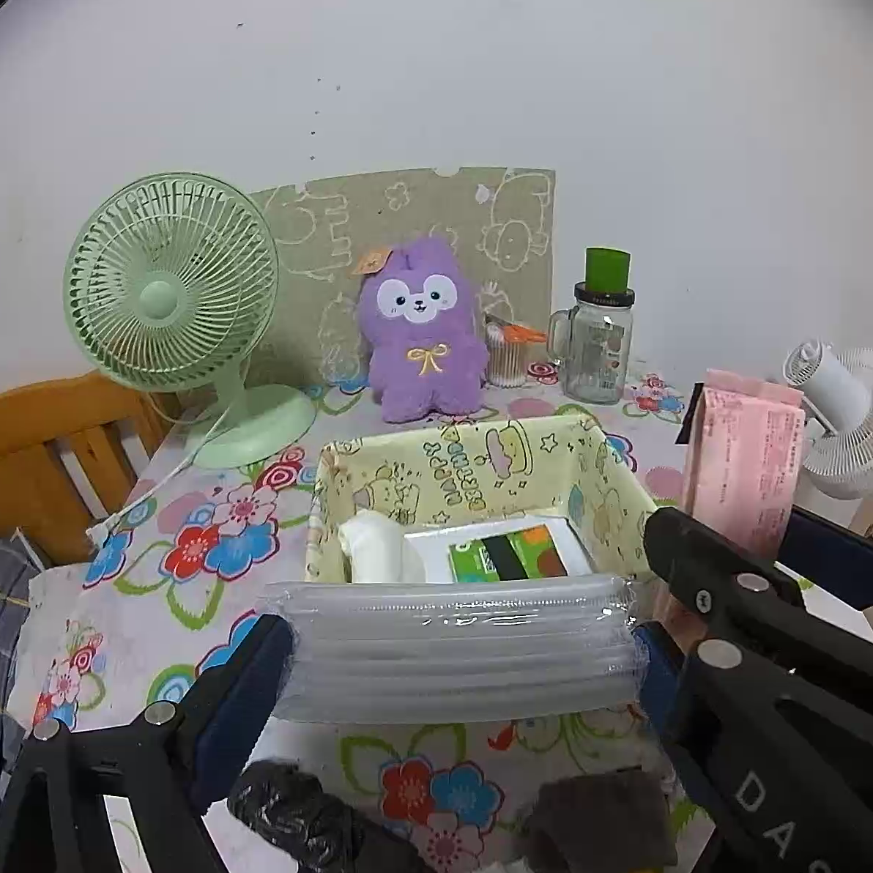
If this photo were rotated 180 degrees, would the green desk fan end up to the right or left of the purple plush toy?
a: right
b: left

a

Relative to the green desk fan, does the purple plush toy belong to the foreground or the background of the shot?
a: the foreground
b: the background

b

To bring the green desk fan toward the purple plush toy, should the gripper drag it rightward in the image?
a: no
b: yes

b

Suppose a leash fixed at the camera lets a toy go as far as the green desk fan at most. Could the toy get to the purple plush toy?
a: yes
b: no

b

